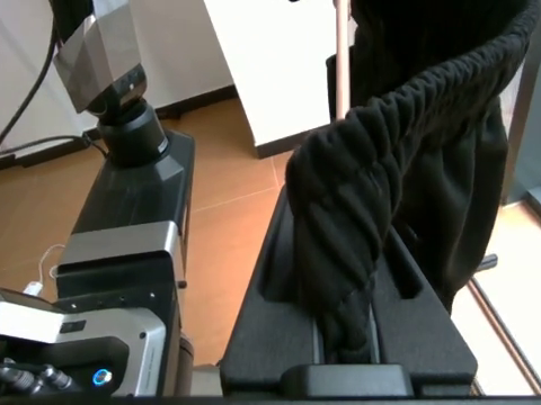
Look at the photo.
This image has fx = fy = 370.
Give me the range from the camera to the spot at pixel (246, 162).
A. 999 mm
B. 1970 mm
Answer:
B.
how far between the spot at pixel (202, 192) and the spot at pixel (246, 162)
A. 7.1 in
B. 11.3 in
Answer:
B.
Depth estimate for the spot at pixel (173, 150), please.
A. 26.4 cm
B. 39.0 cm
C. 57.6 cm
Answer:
C.
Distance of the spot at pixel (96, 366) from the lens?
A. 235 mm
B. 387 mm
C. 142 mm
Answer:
B.
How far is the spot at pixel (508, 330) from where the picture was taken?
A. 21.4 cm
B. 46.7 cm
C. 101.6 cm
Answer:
C.
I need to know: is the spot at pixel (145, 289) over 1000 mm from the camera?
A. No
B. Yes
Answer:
A.
